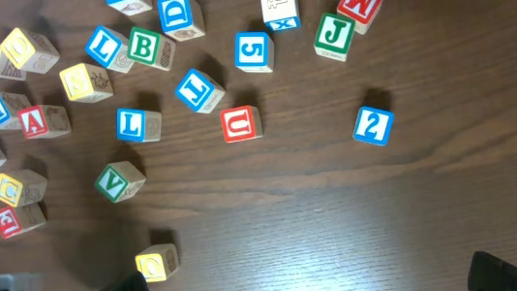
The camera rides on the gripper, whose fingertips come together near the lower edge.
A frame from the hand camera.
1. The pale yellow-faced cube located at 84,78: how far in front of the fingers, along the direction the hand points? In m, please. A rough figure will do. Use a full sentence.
The fingertips would draw level with the pale yellow-faced cube located at 84,78 after a forward move of 0.24m.
